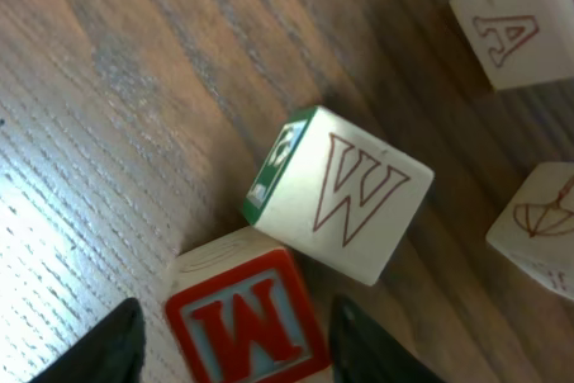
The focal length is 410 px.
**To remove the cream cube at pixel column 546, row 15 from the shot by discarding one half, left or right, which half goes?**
right

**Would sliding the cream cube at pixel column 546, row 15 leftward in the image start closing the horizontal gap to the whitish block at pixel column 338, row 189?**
yes

